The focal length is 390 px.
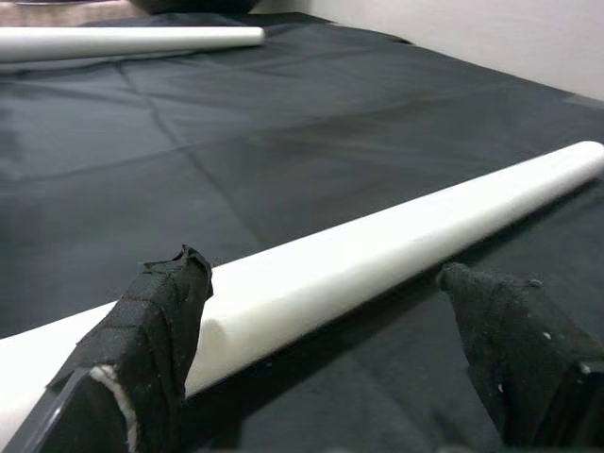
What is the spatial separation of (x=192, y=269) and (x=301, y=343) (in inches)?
3.00

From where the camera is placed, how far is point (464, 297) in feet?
0.31

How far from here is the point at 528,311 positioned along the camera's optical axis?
0.07m

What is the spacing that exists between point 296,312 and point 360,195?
14.0 centimetres

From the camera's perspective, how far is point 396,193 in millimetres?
260

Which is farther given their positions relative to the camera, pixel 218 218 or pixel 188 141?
pixel 188 141

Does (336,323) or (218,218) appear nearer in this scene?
(336,323)

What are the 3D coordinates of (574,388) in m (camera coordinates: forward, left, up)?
(0.060, -0.043, -0.026)

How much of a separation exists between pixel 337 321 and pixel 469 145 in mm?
250

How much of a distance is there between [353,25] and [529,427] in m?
0.94

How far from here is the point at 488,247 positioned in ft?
0.72

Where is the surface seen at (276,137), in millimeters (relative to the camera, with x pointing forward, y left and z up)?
(328, 25, 78)

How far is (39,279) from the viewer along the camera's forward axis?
17.6cm

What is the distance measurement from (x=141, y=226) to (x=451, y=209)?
0.549 feet

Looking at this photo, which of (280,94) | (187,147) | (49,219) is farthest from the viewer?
(280,94)

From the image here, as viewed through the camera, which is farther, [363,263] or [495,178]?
[495,178]

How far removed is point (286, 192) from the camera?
25.3 centimetres

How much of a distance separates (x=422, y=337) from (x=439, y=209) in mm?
63

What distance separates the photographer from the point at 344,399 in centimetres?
13.6

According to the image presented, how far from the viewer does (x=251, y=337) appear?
12.0 centimetres

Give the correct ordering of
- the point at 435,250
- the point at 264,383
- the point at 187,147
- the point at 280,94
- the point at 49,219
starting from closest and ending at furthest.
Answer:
the point at 264,383 < the point at 435,250 < the point at 49,219 < the point at 187,147 < the point at 280,94

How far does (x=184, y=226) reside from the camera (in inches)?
8.53

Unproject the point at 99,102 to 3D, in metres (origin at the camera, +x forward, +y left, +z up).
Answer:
(0.371, 0.201, 0.123)
